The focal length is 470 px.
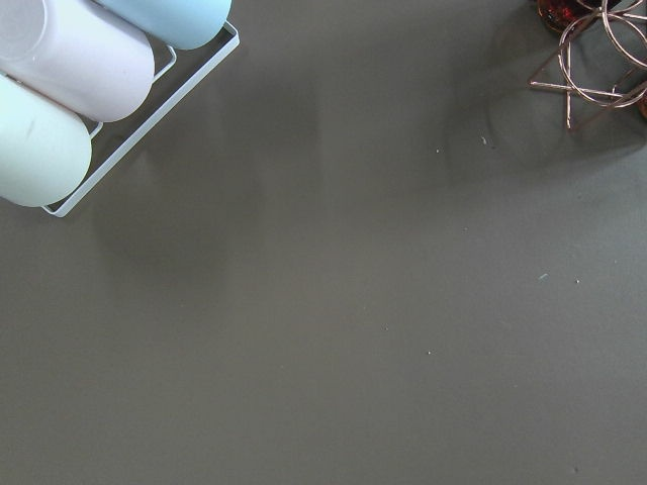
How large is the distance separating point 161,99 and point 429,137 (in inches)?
9.76

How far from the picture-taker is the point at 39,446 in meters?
0.38

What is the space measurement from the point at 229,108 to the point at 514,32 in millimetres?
287

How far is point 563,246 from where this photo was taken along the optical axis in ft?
1.43

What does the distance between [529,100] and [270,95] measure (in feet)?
0.81

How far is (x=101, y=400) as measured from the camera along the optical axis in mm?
386

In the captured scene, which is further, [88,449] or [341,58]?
[341,58]

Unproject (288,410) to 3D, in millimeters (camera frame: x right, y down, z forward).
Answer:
(-30, 140, 396)

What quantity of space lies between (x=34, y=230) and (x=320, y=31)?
313mm

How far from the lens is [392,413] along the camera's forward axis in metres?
0.40

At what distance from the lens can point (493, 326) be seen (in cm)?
42.0

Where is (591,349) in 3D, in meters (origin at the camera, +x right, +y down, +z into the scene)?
(0.242, 0.094, 0.423)

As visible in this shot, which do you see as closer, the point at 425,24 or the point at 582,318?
the point at 582,318

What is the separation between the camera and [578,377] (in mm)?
419

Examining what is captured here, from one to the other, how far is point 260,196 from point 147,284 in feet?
0.40

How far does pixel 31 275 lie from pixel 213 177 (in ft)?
0.57

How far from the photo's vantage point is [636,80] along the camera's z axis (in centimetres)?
46.1

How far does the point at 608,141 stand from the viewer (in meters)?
0.45

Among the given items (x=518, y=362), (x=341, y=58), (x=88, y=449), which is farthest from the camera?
(x=341, y=58)

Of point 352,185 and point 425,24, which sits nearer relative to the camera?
point 352,185

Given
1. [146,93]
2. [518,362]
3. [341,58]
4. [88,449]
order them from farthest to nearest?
1. [341,58]
2. [518,362]
3. [88,449]
4. [146,93]

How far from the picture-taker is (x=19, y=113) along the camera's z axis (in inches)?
10.63

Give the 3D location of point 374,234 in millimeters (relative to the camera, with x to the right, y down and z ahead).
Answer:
(45, -9, 423)
